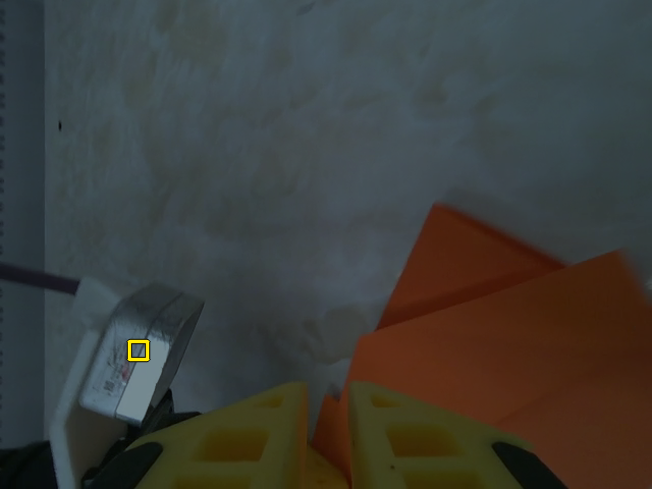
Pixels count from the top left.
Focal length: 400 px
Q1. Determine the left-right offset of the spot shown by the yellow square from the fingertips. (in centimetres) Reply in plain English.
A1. The lateral offset of the spot shown by the yellow square from the gripper fingertips is 6.2cm to the left.

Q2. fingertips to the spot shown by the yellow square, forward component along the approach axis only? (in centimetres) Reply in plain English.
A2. The spot shown by the yellow square lies ahead of the gripper tips, along the gripper axis, by 3.5cm.

